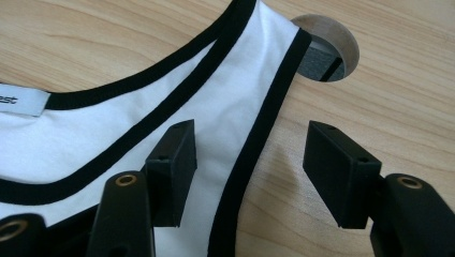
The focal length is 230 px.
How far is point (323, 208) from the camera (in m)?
0.110
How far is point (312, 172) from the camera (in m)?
0.090
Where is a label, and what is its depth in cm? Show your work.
Pixel: (23, 100)
Opposite edges: (21, 114), (25, 87)
Apparent span = √((25 − 21)² + (114 − 87)²) = 27 px
Physical span ≈ 1.4 cm
Depth = focal length × physical span ÷ apparent span = 230 × 1.4 ÷ 27 = 11.9 cm
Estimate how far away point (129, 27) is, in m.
0.137
